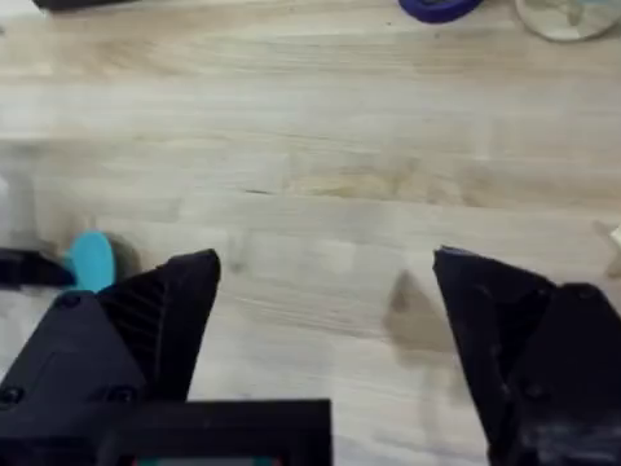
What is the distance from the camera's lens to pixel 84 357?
0.12 metres

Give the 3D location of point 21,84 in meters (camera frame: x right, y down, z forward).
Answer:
(-0.399, -0.205, 0.661)

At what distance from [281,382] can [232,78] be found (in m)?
0.34

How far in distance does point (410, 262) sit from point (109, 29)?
497mm

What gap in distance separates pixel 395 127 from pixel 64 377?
0.42 metres

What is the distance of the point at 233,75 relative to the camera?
1.810 ft

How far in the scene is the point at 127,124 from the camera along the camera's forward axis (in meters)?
0.59

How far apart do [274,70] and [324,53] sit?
59 millimetres

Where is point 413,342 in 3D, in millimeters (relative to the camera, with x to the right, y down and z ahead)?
(96, 102, 441)

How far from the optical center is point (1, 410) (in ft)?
0.35

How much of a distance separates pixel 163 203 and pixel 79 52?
26.2 centimetres

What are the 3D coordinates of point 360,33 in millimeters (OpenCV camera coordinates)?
(54, -217, 509)

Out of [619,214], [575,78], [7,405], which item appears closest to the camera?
[7,405]

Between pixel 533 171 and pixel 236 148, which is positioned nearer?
pixel 533 171

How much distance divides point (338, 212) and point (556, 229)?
0.668ft

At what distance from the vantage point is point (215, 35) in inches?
22.41

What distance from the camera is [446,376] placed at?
0.43 metres

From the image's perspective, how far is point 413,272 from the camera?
45.0cm

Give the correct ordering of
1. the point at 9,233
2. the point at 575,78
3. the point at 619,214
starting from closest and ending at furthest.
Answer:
the point at 619,214
the point at 575,78
the point at 9,233

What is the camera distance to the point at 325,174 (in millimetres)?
495

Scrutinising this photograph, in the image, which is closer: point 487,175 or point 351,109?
point 487,175

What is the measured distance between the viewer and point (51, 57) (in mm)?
651

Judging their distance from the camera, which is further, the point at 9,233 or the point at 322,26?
the point at 9,233
